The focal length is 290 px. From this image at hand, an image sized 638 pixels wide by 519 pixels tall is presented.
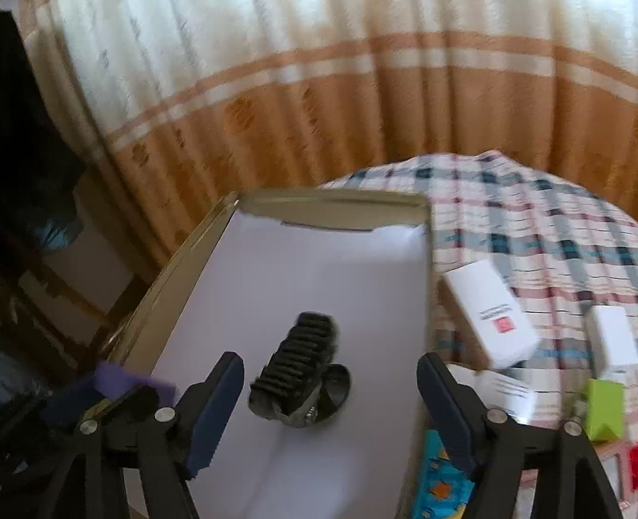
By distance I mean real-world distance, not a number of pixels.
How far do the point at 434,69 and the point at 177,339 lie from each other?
20.51 inches

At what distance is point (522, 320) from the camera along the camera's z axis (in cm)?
14.6

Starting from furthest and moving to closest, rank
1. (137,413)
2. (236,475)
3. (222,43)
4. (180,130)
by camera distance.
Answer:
(180,130)
(222,43)
(236,475)
(137,413)

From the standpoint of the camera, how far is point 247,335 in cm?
20.3

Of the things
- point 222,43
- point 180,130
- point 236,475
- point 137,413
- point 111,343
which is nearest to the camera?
point 137,413

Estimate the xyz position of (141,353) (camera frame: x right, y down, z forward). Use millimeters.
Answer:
(-136, 69, 180)

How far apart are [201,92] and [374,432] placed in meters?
0.669

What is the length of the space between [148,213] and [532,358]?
3.492 ft

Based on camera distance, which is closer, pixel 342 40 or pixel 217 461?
pixel 217 461

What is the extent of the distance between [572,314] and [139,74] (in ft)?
3.250

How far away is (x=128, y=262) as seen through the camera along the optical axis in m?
1.151

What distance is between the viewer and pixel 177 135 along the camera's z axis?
24.88 inches

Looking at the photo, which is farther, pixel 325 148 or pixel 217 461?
pixel 325 148

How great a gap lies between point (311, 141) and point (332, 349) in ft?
1.582

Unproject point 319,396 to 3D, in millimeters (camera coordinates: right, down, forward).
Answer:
(0, 70, 138)

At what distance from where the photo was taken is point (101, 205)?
0.919 meters

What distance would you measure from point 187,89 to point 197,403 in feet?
2.351

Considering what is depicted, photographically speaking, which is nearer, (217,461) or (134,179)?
(217,461)

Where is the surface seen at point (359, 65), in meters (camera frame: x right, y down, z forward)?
(0.068, -0.342, 0.421)

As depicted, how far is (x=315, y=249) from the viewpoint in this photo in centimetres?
25.6

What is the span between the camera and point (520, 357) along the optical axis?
13.4 cm

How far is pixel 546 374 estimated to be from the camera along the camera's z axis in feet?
0.447

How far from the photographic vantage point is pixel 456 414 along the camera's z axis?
0.229 feet
